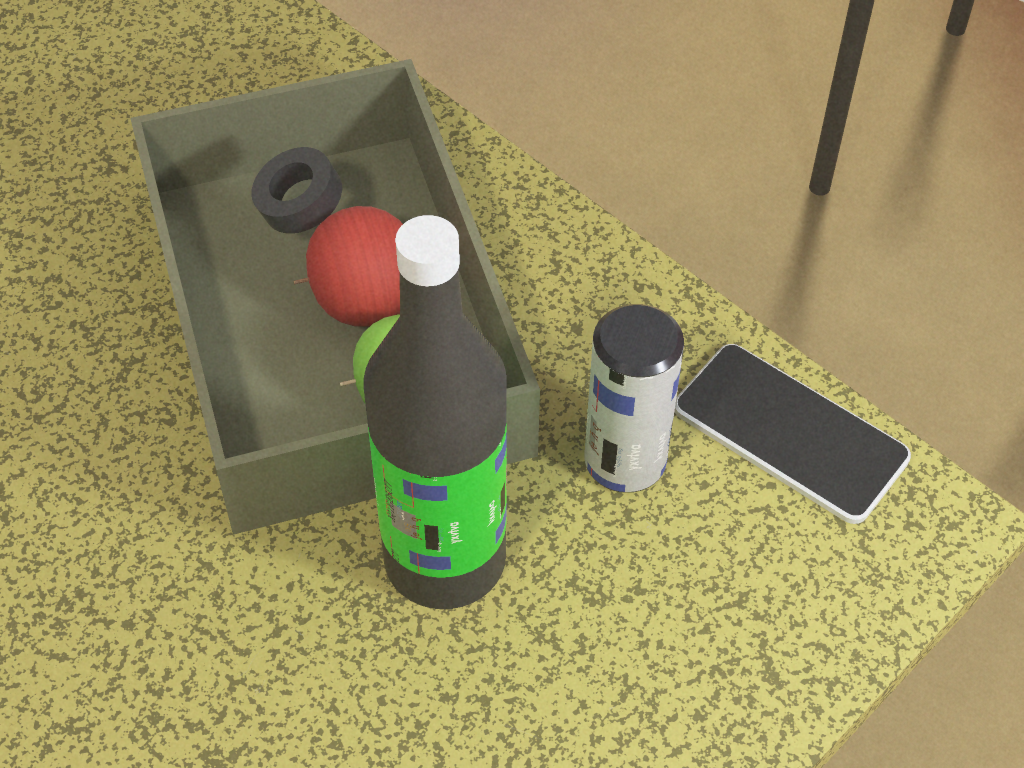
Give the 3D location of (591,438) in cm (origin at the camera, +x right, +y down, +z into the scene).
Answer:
(4.9, 3.4, 104.2)

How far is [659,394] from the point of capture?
0.983m

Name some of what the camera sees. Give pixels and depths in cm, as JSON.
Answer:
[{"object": "bottle", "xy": [437, 431], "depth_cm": 86.7}]

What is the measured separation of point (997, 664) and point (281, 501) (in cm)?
105.9

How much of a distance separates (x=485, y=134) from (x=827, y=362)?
3.015ft

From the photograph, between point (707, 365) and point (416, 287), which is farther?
point (707, 365)

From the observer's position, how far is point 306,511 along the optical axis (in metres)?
1.055

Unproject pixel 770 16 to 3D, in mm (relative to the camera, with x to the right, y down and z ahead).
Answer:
(372, -528, 2418)

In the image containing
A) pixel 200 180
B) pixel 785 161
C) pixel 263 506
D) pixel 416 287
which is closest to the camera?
pixel 416 287

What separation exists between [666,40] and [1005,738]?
1.100 metres

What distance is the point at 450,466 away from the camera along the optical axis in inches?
35.14

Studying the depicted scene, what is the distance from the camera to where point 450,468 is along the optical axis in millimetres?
894

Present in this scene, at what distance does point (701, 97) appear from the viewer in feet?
7.621

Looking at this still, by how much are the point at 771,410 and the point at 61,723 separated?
483 millimetres

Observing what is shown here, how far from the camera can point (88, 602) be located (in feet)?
3.357

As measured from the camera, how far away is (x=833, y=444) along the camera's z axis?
1.083m

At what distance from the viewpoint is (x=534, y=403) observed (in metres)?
1.036

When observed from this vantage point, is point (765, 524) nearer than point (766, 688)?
No
